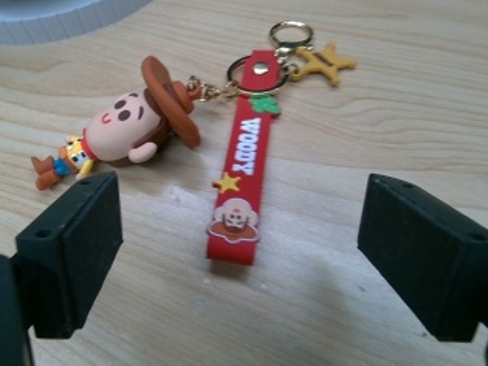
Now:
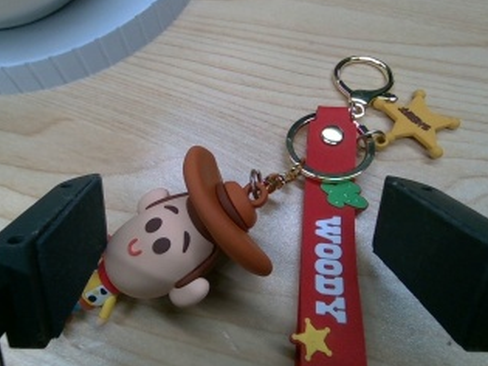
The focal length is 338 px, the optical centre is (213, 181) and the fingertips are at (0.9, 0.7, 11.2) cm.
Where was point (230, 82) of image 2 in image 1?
[192, 38]
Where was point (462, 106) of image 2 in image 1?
[361, 54]
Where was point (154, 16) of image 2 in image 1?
out of view
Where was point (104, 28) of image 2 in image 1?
out of view
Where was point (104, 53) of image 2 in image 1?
[99, 15]
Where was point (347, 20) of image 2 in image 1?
out of view
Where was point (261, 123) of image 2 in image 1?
[212, 64]
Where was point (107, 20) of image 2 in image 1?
out of view
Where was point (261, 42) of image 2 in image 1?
[219, 12]
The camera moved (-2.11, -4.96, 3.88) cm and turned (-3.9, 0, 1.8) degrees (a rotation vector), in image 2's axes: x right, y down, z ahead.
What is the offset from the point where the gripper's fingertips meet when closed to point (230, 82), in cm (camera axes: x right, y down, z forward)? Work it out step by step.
Match in image 1: (192, 38)
Lens distortion: small
Without the rotation = (192, 38) rotated by (3.9, 0, -1.8) degrees = (186, 11)
Parallax in y = 11 - 82 = -71 px
Pixels from centre = 11 - 181 = -170 px
Depth = (focal length * move down - pixels from centre * move ahead) / parallax = (338 * (-4.96) - (-170) * 3.88) / (-71) = (-1676.48 - (-659.6)) / (-71) = -1016.88 / (-71) = 14.3 cm
Right of the camera = (x - centre x) * depth / focal length = (230 - 213) * 14.3 / 338 = 0.7 cm
Down from the camera = (y - centre y) * depth / focal length = (82 - 181) * 14.3 / 338 = -4.2 cm
From the fingertips = (right, down, depth) - fingertips = (0.7, -4.2, 14.3) - (0.9, 0.7, 11.2) = (-0.2, -4.9, 3.1) cm
Between the fingers? no
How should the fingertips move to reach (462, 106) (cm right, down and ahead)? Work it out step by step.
Match in image 1: (361, 54)
Lens distortion: small
Without the rotation = (361, 54) rotated by (3.9, 0, -1.8) degrees = (361, 22)
Parallax in x = 361 - 462 = -101 px
Pixels from centre = 361 - 213 = 148 px
Depth = (focal length * move right - pixels from centre * move ahead) / parallax = (338 * (-2.11) - 148 * 3.88) / (-101) = (-713.18 - 574.24) / (-101) = -1287.42 / (-101) = 12.7 cm
Right of the camera ≈ 9.5 cm
Down from the camera ≈ -2.9 cm
From the fingertips = (right, down, depth) - fingertips = (9.5, -2.9, 12.7) - (0.9, 0.7, 11.2) = (8.6, -3.6, 1.5) cm
Between the fingers? no
